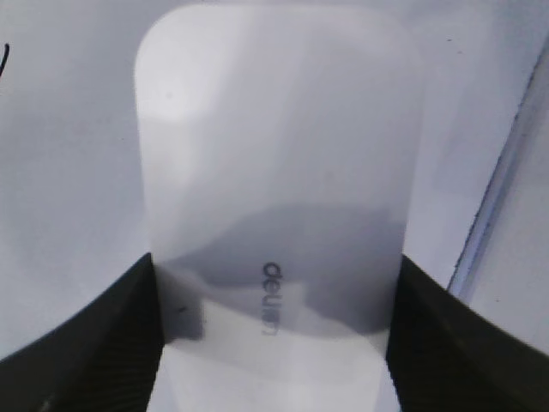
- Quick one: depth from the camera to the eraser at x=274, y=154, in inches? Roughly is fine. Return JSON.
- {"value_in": 4}
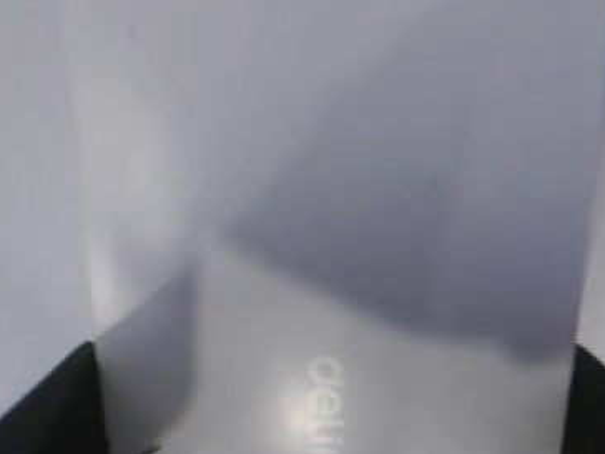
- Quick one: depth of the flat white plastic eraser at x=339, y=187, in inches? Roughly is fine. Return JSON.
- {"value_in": 4}
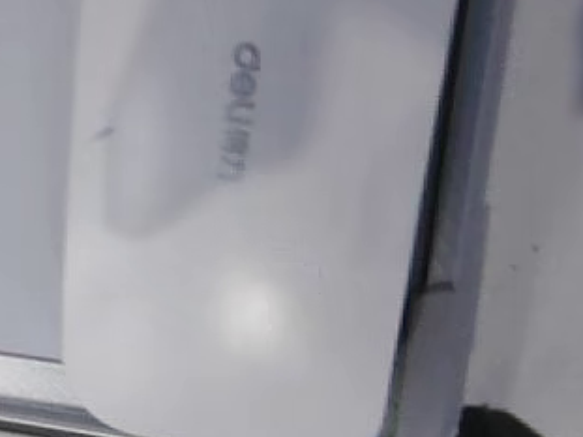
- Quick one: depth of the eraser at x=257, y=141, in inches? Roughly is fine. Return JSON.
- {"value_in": 6}
